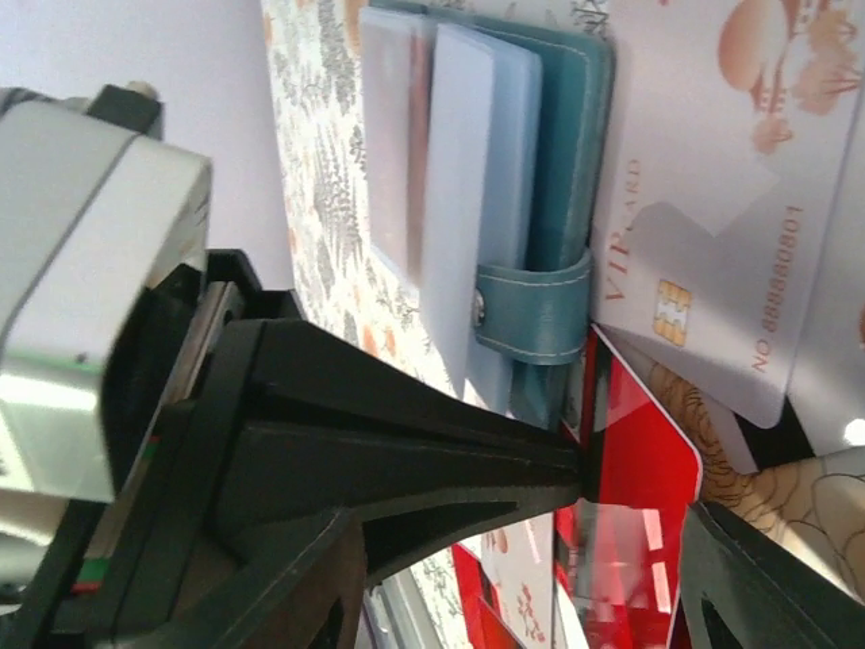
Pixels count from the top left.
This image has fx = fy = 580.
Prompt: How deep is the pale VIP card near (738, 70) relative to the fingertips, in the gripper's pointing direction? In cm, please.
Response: Roughly 2.5 cm ahead of the tips.

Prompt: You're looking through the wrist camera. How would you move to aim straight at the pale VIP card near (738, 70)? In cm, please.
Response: It needs 3.1 cm right and 6.9 cm up.

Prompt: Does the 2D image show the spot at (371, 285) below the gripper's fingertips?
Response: No.

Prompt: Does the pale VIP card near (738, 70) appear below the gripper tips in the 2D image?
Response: No.

